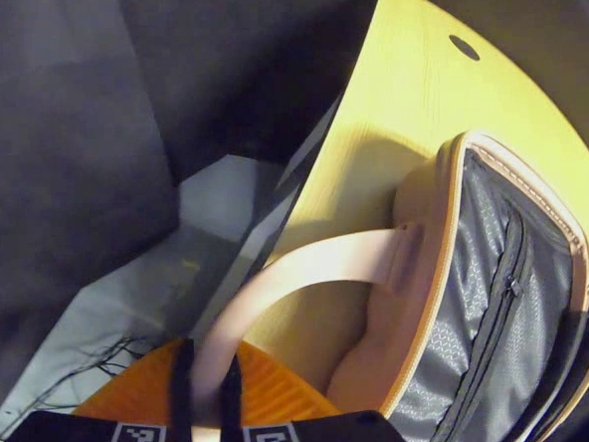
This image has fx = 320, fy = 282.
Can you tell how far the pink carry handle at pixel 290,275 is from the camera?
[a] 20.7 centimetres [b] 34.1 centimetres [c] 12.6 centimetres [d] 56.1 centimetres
[c]
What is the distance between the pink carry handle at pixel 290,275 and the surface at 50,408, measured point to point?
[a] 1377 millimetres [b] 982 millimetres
[b]
